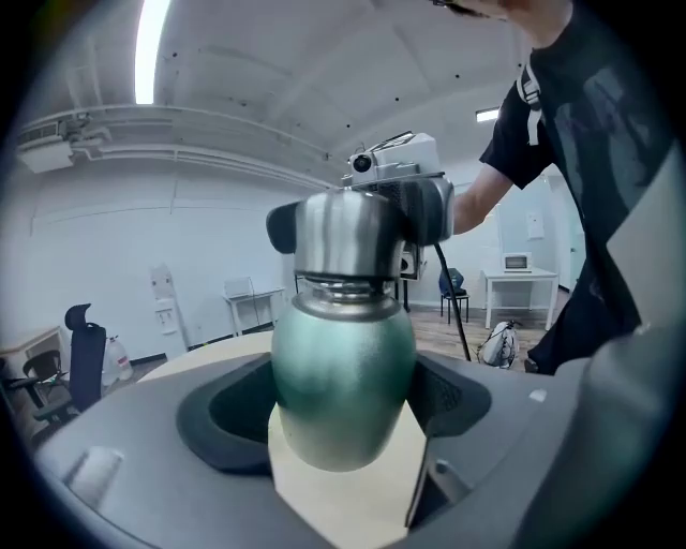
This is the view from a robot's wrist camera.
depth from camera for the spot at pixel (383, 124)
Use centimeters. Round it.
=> 244
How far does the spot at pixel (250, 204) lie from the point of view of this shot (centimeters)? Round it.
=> 245
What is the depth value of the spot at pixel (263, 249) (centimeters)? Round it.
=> 266
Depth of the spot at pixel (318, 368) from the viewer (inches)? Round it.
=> 3
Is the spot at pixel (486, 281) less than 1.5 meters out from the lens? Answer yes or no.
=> No
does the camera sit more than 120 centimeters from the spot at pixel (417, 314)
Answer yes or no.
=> Yes
